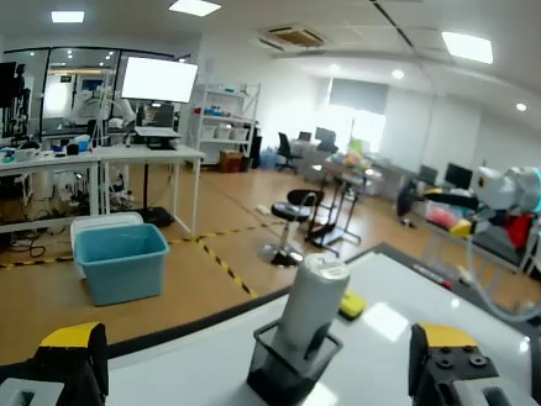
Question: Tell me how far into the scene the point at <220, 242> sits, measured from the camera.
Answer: Approx. 2.25 metres.

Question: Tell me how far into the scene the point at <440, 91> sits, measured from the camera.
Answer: Approx. 3.89 metres.

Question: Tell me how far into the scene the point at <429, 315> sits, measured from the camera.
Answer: Approx. 0.48 metres.

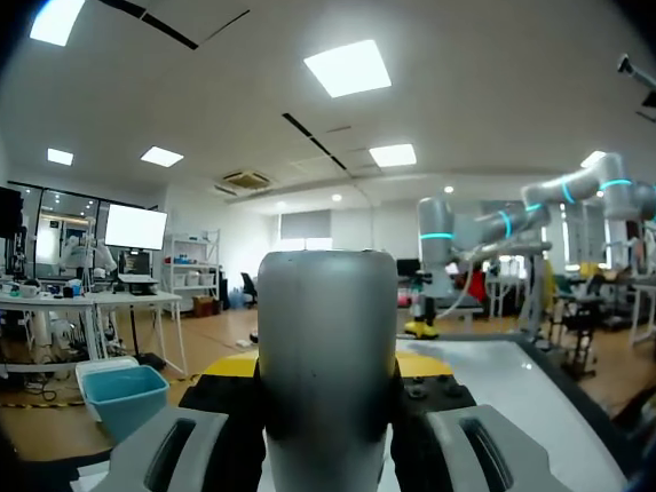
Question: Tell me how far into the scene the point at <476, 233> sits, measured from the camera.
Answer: Approx. 0.64 metres.

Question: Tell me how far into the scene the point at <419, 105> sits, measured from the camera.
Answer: Approx. 2.11 metres.

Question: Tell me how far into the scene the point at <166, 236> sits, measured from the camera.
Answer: Approx. 4.02 metres.

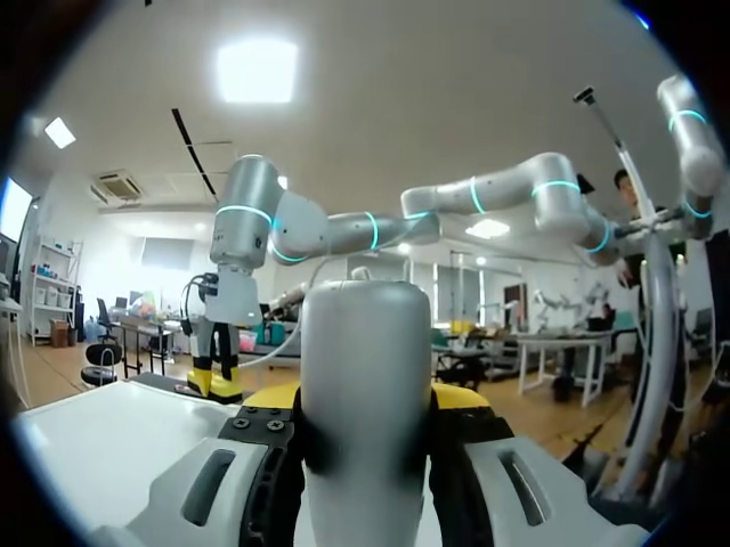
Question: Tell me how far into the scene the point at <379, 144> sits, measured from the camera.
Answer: Approx. 2.17 metres.

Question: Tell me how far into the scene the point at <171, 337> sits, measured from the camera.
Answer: Approx. 3.67 metres.

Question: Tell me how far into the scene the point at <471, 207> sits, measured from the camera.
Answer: Approx. 0.55 metres.

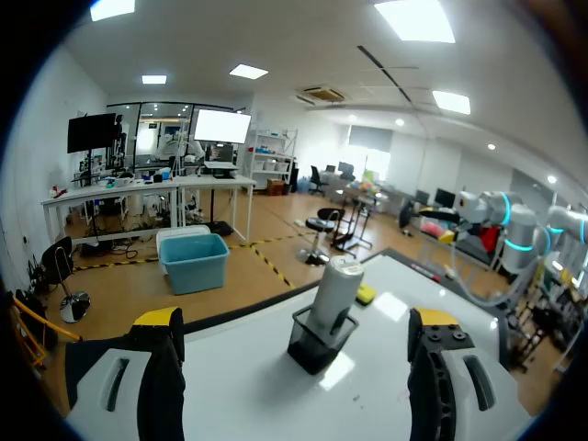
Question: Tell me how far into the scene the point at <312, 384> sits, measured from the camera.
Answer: Approx. 0.24 metres.

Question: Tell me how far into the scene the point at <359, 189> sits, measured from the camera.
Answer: Approx. 2.24 metres.

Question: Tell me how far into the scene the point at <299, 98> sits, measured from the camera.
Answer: Approx. 3.94 metres.

